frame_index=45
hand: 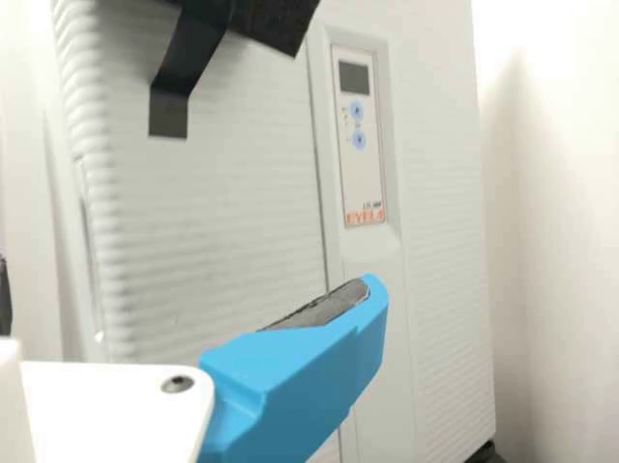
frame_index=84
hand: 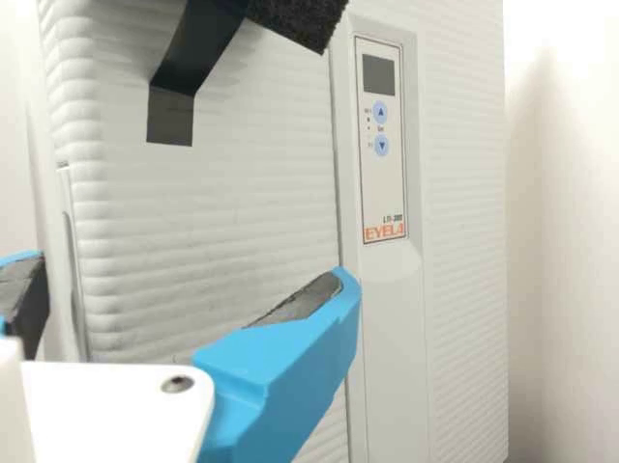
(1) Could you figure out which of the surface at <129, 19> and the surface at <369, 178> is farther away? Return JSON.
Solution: {"estimate": "surface at <369, 178>"}
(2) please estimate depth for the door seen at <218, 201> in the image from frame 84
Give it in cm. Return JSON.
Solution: {"estimate_cm": 17.0}
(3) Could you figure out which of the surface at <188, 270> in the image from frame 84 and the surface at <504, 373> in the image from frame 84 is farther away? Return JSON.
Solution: {"estimate": "surface at <504, 373> in the image from frame 84"}
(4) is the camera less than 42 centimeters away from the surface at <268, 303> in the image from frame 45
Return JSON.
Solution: {"estimate": true}
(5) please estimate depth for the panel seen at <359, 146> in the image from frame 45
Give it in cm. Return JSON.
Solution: {"estimate_cm": 24.5}
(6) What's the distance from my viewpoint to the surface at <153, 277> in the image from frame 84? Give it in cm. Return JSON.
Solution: {"estimate_cm": 15.7}
